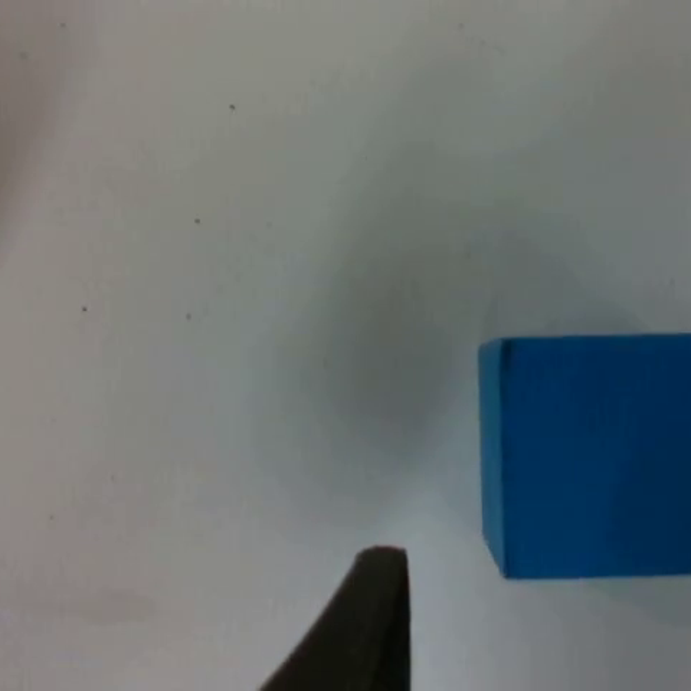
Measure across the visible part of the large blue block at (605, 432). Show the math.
Real size ≈ 4.8 cm
Edge pixels: (603, 336), (610, 576)
Size in pixels = sqrt((610 - 603)^2 + (576 - 336)^2) = 240 px
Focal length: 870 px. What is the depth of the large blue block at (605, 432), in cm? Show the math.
Depth = focal length * real size / size in pixels = 870 * 4.8 / 240 = 17.4 cm
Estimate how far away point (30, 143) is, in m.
0.22
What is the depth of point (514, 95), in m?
0.23
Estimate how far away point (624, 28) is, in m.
0.23
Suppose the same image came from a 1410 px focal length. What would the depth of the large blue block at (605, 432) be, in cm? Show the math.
Depth = focal length * real size / size in pixels = 1410 * 4.8 / 240 = 28.2 cm
